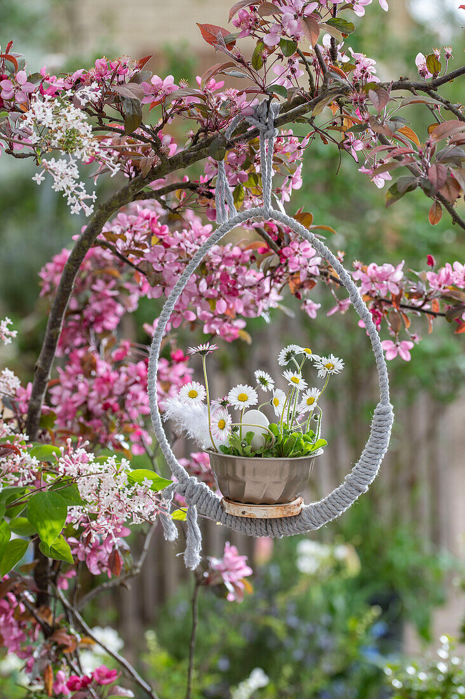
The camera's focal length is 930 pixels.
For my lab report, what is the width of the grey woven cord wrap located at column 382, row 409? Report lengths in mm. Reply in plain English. The real width of the grey woven cord wrap located at column 382, row 409 is roughly 197 mm.
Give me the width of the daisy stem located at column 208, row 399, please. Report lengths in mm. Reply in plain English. For the daisy stem located at column 208, row 399, the width is 2 mm.
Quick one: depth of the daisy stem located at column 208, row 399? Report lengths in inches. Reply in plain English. The daisy stem located at column 208, row 399 lies at roughly 31.5 in from the camera.
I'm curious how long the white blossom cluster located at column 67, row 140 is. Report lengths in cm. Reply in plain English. At its longest, the white blossom cluster located at column 67, row 140 measures roughly 9.9 cm.
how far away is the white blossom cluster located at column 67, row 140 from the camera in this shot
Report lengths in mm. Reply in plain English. The camera sees the white blossom cluster located at column 67, row 140 at a depth of 760 mm.
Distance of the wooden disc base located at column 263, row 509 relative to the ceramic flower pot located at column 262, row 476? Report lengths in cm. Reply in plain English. The distance from the ceramic flower pot located at column 262, row 476 to the wooden disc base located at column 263, row 509 is 2.7 cm.
